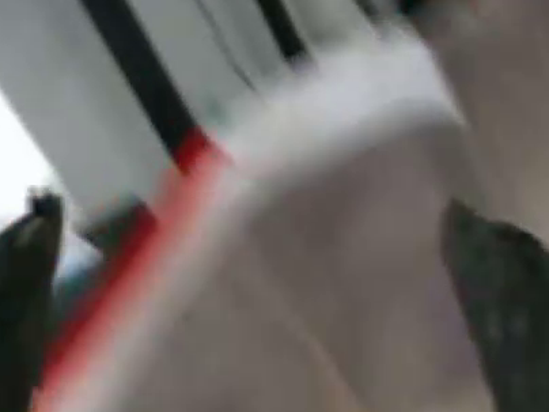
- Is the separation between point (398, 121) and the camera under 20 cm?
= no
- Depth estimate for point (135, 46), please. [cm] Leave out the unit.
= 86.9
- How far does the camera sit from point (324, 146) in cm? Leave out the unit.
= 25.3
- Estimate how far from the lens point (44, 49) is. [cm] Leave out the unit.
= 85.7
- Distance of point (541, 162) from the lens in cm? Leave out the unit.
= 25.6
- Judging by depth only, is point (114, 229) nearer to the viewer than point (132, 362)?
= no
- Distance from point (541, 162) to point (324, 146) in cm? Leave out the unit.
= 7.9
